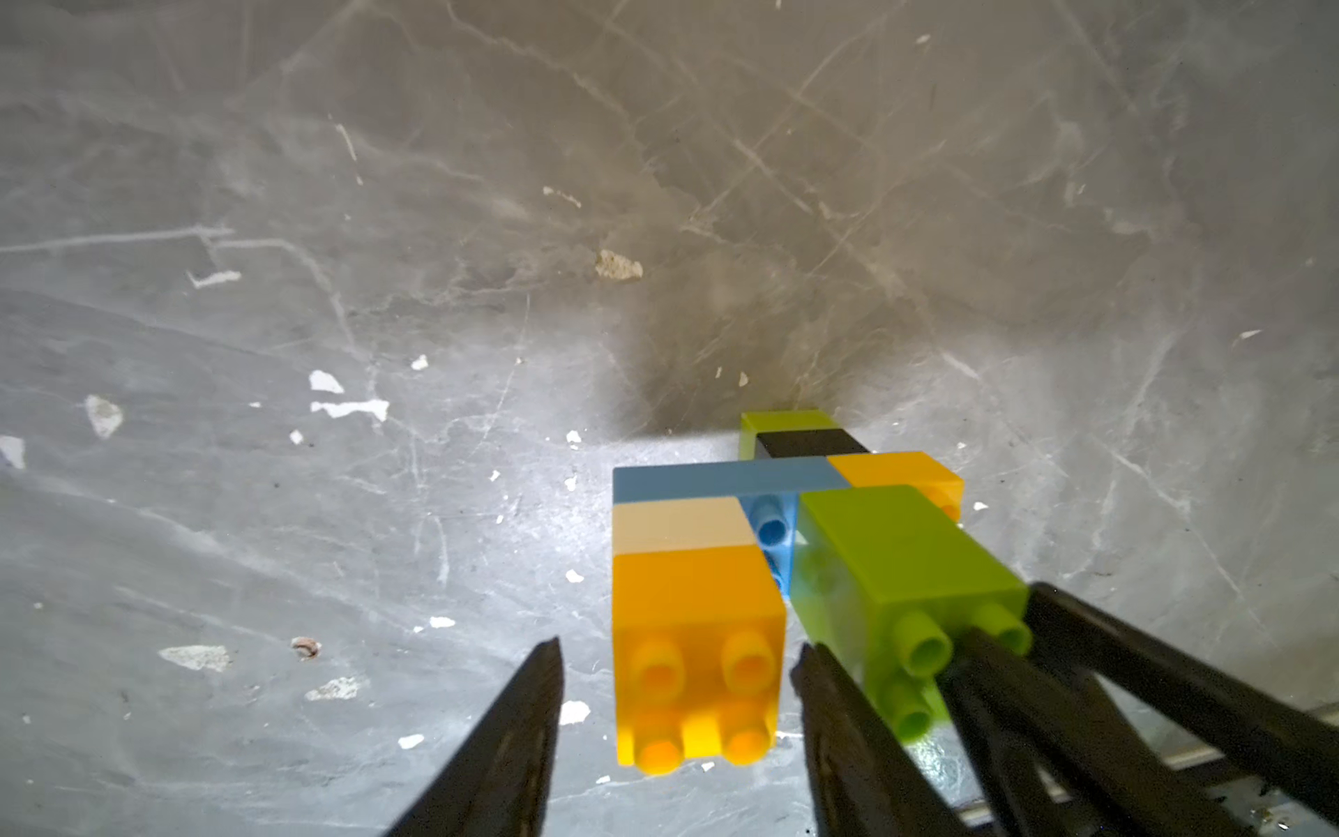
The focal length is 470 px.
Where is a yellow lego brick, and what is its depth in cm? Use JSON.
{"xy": [699, 612], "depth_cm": 8.8}
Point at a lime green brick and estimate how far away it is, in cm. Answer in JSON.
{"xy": [783, 420], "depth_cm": 16.8}
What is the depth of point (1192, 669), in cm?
8.2
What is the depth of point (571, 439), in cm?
16.9
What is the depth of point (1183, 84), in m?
0.160
